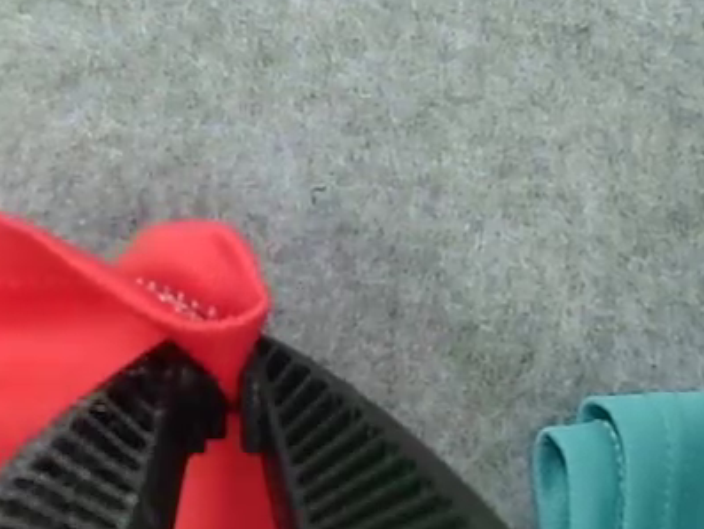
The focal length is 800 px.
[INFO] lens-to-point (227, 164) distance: 17.2 centimeters
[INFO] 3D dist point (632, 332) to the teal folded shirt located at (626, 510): 4.0 centimeters
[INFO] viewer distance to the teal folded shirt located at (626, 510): 15.6 centimeters
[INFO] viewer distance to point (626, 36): 19.7 centimeters
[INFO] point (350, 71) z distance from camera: 18.2 centimeters
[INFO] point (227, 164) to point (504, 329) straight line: 6.9 centimeters
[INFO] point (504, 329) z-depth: 17.5 centimeters
